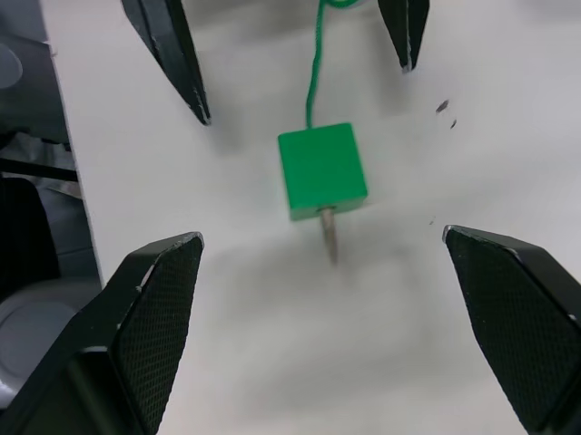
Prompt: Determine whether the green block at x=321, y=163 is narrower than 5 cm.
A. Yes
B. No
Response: A

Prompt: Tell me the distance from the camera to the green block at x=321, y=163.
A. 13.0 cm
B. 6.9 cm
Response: A

